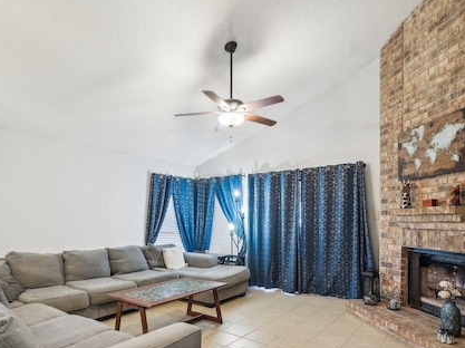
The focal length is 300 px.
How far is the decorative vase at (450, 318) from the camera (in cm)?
271.5
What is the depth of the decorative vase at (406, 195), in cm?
346.5
